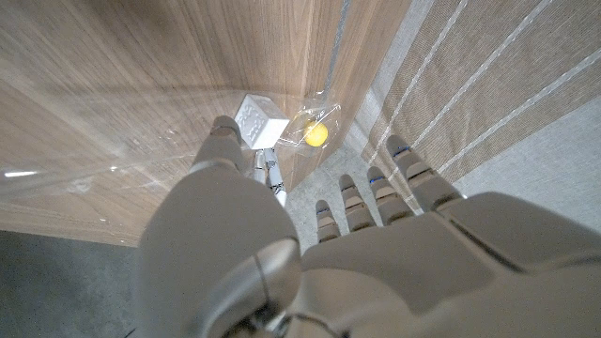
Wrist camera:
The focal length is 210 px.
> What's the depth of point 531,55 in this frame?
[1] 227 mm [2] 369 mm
2
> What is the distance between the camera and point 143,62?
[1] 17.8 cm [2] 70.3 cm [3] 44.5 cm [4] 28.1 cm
1
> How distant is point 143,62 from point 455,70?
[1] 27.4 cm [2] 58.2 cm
2
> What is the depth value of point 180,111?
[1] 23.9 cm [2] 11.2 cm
1
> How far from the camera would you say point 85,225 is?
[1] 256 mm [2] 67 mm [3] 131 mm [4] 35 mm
1
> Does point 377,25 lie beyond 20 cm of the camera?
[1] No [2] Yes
2
